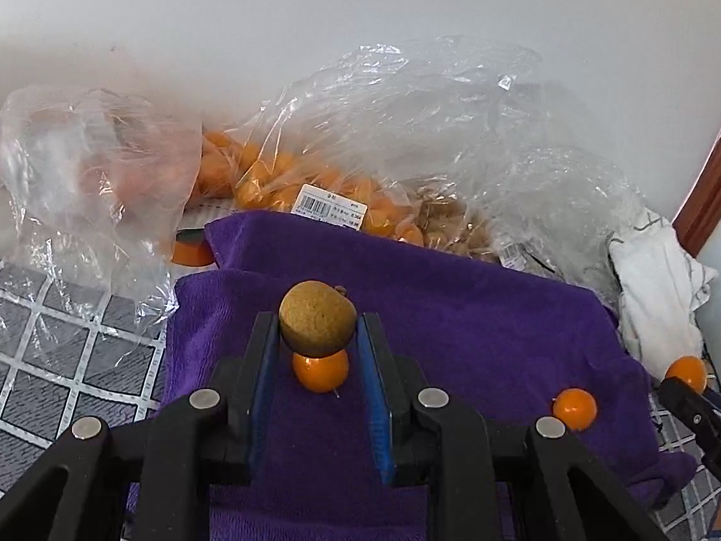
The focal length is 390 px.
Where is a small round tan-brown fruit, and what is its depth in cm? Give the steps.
Position in the image: (317, 316)
Endpoints: (299, 354), (332, 287)
Size in the image = √((332 − 299)² + (354 − 287)²) = 75 px
Real size ≈ 2.3 cm
Depth = focal length × real size / size in the image = 390 × 2.3 / 75 = 12.0 cm
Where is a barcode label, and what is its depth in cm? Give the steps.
Position in the image: (314, 203)
Endpoints: (297, 198), (363, 216)
Size in the image = √((363 − 297)² + (216 − 198)²) = 68 px
Real size ≈ 5.6 cm
Depth = focal length × real size / size in the image = 390 × 5.6 / 68 = 32.1 cm
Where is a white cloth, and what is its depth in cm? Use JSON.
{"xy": [639, 258], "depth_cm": 34.0}
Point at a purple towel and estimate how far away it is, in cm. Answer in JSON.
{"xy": [504, 338], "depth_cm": 28.2}
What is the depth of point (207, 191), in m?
0.329
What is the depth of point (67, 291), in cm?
20.6
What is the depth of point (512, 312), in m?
0.302
